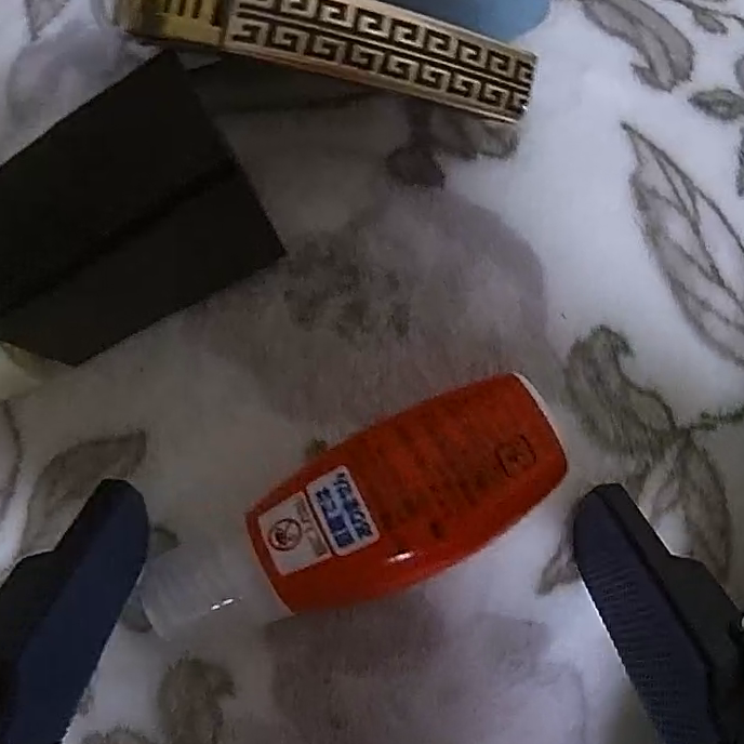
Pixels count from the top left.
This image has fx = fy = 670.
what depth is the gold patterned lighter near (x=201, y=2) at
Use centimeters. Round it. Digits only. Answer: 10
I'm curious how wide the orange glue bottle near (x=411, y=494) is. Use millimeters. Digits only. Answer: 25
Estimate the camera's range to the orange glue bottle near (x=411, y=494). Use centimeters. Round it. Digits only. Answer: 10
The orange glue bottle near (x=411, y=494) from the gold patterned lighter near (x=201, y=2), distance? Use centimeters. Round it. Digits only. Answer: 8
